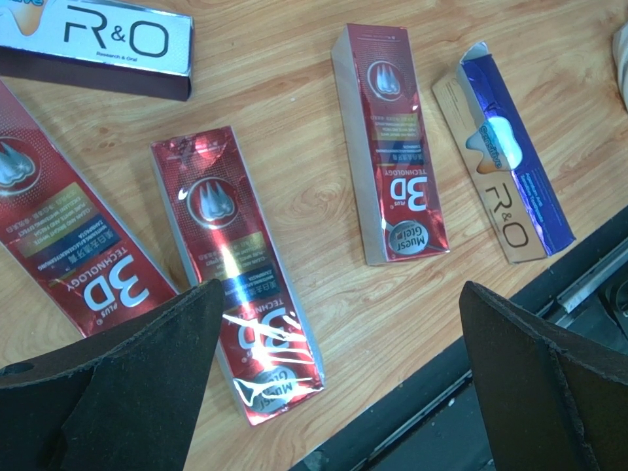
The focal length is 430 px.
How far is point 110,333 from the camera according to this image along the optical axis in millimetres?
98

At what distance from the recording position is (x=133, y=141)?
1.039ft

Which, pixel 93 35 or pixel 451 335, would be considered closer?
pixel 93 35

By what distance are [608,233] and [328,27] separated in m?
0.381

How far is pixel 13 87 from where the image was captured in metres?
0.300

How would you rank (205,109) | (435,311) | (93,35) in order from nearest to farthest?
(93,35) < (205,109) < (435,311)

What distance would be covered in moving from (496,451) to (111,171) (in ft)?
0.967

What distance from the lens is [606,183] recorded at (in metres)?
0.455

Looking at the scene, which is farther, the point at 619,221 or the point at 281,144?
the point at 619,221

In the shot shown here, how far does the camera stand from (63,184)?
26.4cm

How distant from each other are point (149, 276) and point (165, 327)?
7.01 inches

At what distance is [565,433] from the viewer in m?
0.077

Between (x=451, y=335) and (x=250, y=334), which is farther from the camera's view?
(x=451, y=335)

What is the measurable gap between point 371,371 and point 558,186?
0.284 m

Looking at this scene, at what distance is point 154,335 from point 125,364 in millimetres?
13

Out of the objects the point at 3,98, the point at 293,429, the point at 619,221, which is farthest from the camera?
the point at 619,221

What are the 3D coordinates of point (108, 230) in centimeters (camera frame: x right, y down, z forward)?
(-12.5, -0.3, 26.7)

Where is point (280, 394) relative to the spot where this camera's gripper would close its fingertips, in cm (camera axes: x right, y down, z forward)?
(-3.2, 8.5, 13.2)

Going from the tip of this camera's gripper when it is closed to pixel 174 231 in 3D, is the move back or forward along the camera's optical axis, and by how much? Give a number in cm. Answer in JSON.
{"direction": "forward", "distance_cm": 13.5}

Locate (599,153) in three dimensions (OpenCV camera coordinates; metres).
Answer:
(0.324, -0.093, 0.458)

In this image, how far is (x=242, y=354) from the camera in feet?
0.908

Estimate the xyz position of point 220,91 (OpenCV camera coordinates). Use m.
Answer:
(-0.073, -0.114, 0.342)

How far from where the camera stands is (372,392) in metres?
0.337

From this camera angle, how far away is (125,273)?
0.872 ft

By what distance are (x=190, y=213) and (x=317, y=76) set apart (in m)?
0.173

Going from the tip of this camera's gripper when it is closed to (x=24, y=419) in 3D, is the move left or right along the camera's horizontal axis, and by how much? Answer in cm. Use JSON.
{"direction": "left", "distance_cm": 4.8}

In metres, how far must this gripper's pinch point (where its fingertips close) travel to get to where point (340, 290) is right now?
0.197
